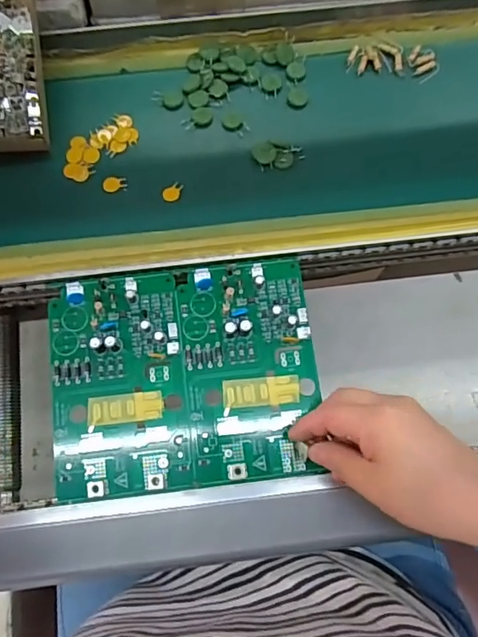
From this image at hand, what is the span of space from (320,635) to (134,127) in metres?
0.379

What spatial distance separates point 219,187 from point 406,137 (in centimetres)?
16.4

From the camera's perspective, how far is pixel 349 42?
1.461 feet

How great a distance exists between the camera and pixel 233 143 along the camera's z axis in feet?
1.364

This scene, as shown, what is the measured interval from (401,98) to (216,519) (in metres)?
0.372

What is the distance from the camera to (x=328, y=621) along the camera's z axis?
298 mm

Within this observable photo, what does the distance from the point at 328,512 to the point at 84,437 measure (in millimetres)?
178

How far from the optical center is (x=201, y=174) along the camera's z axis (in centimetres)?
40.7

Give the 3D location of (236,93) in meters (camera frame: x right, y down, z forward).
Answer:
(-0.003, -0.189, 0.427)

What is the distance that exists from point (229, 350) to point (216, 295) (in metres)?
0.044

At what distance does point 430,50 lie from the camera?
446 millimetres

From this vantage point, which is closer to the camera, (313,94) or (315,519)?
(315,519)

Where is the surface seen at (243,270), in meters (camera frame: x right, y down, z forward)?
(0.003, -0.037, 0.396)

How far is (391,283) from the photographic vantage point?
50.1 centimetres

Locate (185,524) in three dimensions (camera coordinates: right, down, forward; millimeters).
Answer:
(-37, 140, 348)

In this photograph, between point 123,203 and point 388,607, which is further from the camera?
point 123,203

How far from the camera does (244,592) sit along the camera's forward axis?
1.185ft

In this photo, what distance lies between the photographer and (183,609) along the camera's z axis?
1.131ft

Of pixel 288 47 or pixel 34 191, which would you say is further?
pixel 288 47

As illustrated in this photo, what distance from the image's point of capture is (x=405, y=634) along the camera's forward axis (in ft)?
0.908

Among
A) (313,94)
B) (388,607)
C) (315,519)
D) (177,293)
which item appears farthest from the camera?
(313,94)

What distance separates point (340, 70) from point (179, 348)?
0.276 meters

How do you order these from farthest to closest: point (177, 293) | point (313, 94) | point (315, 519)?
point (313, 94) > point (177, 293) > point (315, 519)
